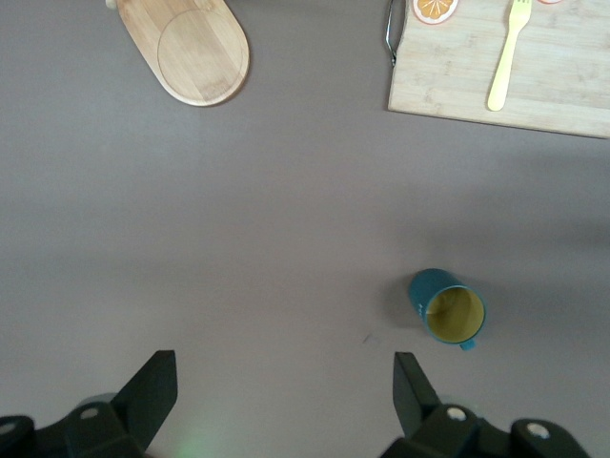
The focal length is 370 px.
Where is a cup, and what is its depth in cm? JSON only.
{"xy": [450, 307], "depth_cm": 55.4}
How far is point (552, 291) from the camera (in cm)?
57.5
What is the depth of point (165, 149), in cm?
54.5
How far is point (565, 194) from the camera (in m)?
0.548
